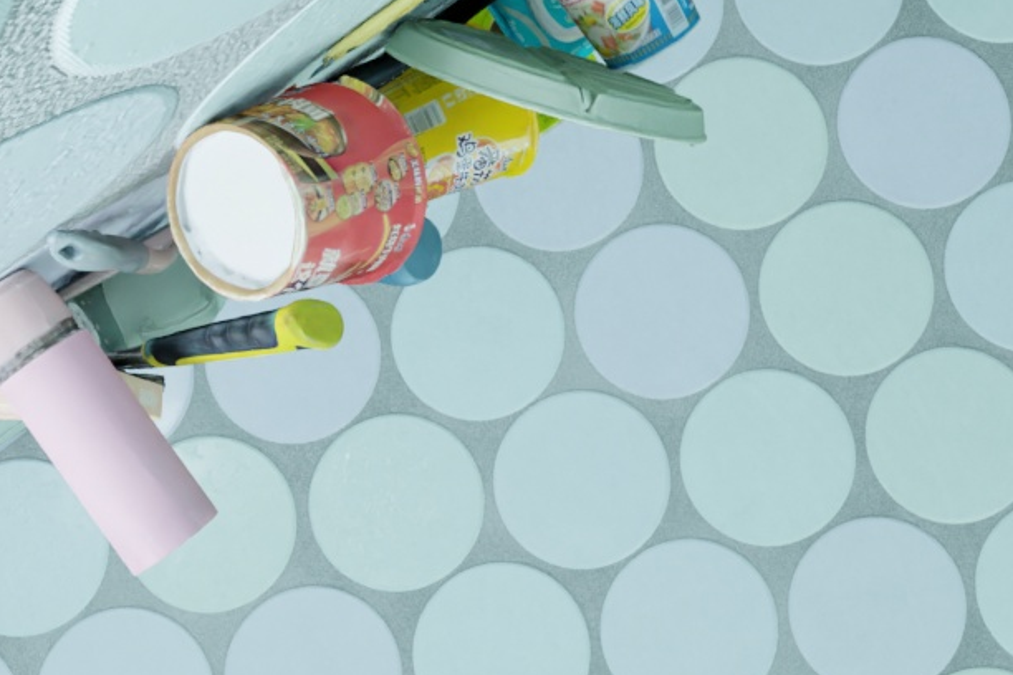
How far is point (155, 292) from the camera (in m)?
1.138
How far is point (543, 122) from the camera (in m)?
1.231
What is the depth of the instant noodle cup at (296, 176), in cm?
93.2
